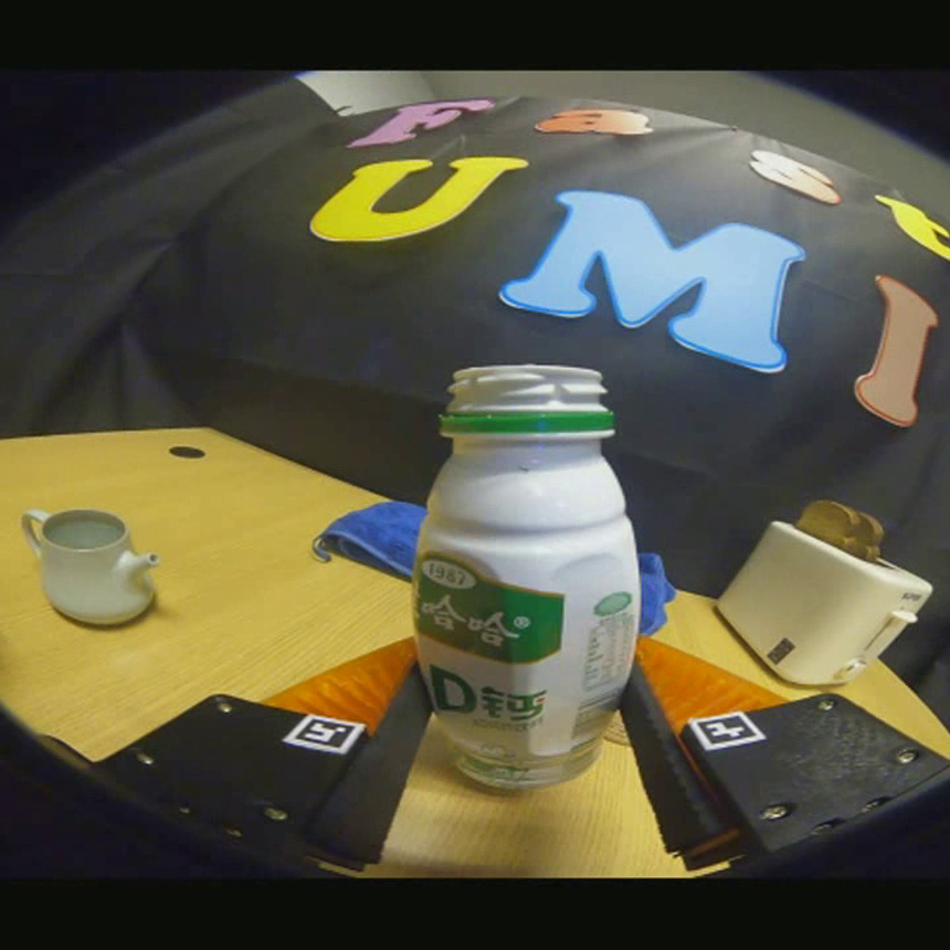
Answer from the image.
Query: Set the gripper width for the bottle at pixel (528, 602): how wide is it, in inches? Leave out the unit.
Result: 2.1
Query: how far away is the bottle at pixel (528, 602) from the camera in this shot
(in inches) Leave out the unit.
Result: 3.2
